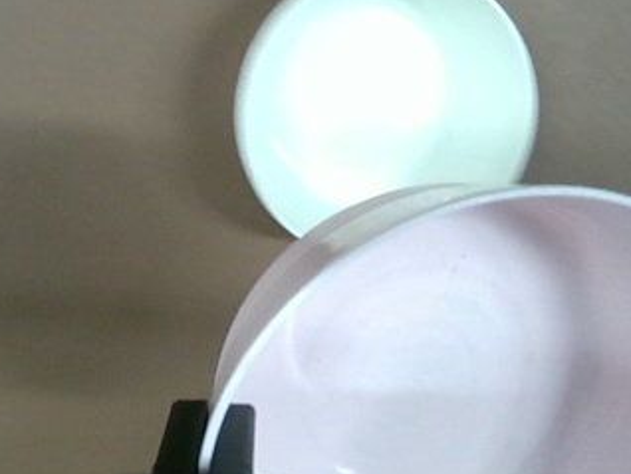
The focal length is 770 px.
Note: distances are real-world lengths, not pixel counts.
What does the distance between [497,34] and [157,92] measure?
141 millimetres

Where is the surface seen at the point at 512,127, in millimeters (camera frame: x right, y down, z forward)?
(82, -46, 327)

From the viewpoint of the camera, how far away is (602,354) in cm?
18.5

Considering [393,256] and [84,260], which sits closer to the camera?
[393,256]

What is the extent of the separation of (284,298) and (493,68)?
209mm

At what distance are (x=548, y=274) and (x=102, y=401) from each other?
0.240 meters

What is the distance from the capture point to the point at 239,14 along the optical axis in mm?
317

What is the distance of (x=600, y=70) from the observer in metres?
0.357

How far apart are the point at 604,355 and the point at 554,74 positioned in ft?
0.654

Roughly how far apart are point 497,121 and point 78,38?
178mm

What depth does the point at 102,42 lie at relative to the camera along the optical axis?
30.9 cm

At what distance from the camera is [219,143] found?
0.331 metres

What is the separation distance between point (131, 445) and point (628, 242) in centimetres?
26.9

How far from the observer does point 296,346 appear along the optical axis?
181 millimetres

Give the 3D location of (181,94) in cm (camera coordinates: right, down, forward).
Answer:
(-5.7, -6.1, 32.2)

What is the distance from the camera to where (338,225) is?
0.161 metres

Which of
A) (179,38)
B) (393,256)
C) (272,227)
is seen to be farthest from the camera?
(272,227)

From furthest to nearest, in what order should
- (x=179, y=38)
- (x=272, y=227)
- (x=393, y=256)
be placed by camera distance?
1. (x=272, y=227)
2. (x=179, y=38)
3. (x=393, y=256)

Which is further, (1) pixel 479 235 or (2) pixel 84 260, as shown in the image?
(2) pixel 84 260

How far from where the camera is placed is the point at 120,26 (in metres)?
0.309

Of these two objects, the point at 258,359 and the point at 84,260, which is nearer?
the point at 258,359

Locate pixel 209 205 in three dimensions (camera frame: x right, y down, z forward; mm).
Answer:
(-47, -14, 339)

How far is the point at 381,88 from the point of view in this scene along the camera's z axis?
0.325 metres
